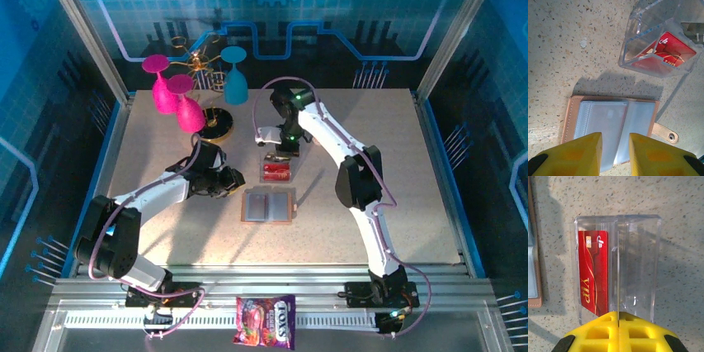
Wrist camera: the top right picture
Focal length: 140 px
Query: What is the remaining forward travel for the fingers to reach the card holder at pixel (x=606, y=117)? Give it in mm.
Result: 68 mm
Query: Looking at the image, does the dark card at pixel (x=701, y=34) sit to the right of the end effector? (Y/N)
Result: Y
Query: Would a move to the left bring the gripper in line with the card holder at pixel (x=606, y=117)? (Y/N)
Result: Y
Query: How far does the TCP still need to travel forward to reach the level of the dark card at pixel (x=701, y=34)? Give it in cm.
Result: 8.9 cm
